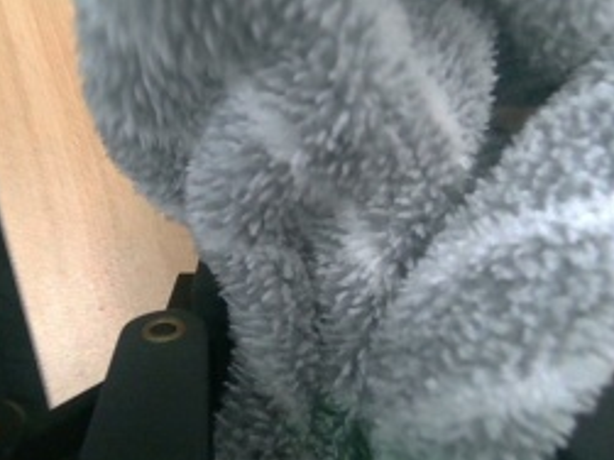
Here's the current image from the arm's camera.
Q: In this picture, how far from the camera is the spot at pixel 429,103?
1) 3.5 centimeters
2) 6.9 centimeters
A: 2)
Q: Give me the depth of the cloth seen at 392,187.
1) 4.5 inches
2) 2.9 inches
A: 2)
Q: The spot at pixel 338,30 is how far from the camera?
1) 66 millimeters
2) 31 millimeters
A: 1)
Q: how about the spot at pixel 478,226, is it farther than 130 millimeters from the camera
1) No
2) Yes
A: 1)
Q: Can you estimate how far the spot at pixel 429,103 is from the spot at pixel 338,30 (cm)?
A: 1.5 centimeters
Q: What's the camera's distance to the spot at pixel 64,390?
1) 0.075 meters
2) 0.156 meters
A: 2)
